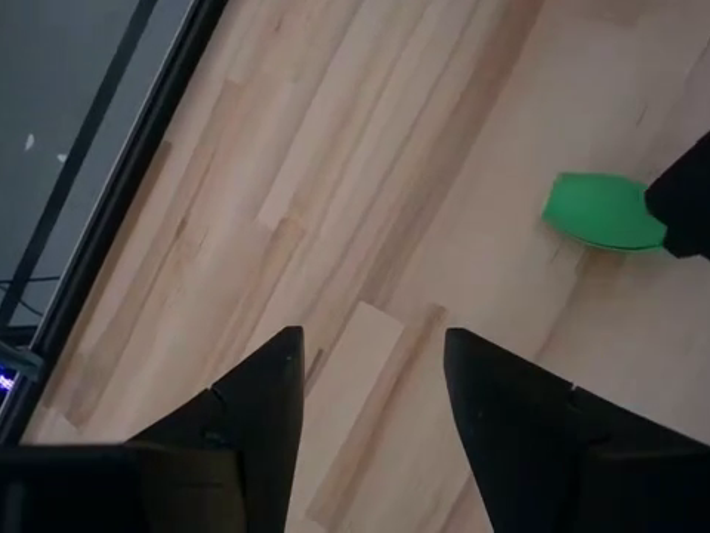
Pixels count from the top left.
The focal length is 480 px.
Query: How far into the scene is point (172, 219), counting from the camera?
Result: 44.5 cm.
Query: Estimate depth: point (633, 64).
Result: 35.4 cm.
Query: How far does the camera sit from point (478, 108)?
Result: 38.0 cm.
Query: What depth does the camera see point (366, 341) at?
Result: 38.6 cm.
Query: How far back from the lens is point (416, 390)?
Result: 37.2 cm.
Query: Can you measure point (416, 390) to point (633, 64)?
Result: 28.6 cm.
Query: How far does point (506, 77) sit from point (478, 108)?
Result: 3.1 cm.
